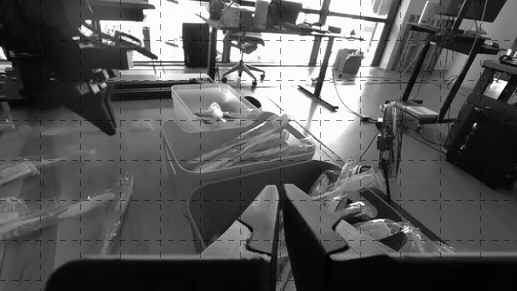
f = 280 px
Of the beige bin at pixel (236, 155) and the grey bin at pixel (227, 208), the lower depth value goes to the grey bin.
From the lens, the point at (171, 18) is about 3.4 m away.
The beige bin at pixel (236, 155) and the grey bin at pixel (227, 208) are 0.1 m apart.
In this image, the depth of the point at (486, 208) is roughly 1.9 m.
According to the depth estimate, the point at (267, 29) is 2.3 m from the camera.
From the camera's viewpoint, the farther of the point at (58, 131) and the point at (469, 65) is the point at (469, 65).
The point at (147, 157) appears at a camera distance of 0.4 m.
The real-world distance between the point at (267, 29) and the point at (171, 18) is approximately 1.7 m.
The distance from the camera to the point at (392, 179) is 1.8 m.
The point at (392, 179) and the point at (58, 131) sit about 1.8 m from each other.
